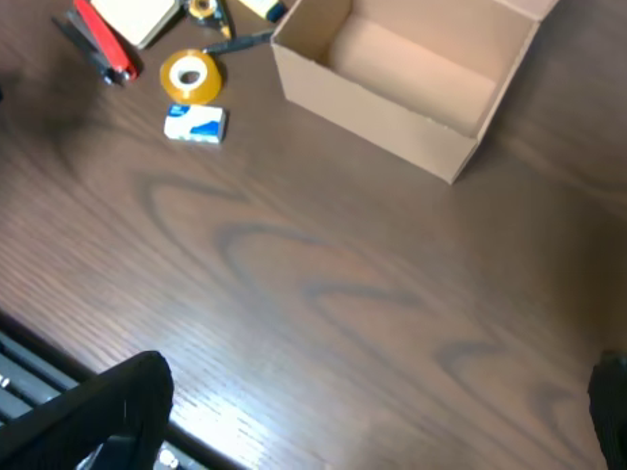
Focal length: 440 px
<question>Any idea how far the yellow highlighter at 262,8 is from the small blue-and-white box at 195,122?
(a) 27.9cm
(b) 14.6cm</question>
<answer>(b)</answer>
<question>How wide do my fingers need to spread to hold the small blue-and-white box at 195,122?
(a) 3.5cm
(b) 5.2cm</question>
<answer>(a)</answer>
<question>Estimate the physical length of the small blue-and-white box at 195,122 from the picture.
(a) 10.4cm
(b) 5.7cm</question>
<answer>(b)</answer>
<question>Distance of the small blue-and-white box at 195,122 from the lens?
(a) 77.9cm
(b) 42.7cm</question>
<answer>(b)</answer>
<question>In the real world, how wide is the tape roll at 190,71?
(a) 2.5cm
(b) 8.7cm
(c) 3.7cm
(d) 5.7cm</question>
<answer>(d)</answer>
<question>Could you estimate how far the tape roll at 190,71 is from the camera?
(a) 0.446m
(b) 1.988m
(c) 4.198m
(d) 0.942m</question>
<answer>(a)</answer>
